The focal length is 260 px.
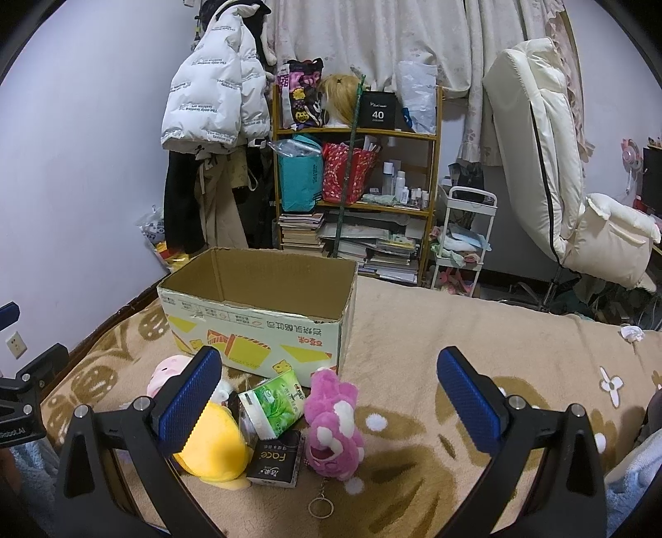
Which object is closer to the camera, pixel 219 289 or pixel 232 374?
pixel 232 374

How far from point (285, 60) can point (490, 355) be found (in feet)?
4.59

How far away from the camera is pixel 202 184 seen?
36.94 inches

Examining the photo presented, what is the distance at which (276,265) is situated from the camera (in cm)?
38.6

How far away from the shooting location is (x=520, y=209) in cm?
74.8

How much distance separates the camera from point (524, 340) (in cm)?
35.4

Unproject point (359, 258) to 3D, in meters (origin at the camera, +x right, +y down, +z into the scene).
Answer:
(0.139, -0.076, 1.168)

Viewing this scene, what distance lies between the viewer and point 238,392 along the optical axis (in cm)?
28.4

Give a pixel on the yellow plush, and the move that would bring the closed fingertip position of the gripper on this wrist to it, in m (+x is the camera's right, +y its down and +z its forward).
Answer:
(213,447), offset (-0.108, 0.124, 0.049)

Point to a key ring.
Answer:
[320,505]

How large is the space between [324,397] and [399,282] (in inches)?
39.75

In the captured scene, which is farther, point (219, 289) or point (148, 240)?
point (148, 240)

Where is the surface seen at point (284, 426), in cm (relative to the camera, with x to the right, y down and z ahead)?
(-4.4, 14.7, 21.3)

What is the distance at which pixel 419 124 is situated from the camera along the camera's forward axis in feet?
2.75

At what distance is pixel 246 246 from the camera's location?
115.3cm

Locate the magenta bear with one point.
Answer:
[333,426]

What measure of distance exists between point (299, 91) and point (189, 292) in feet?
2.98

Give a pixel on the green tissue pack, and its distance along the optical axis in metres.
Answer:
[275, 399], 0.224 metres

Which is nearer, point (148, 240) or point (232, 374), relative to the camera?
point (232, 374)

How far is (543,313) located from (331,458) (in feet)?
1.78

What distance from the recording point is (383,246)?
3.695 feet
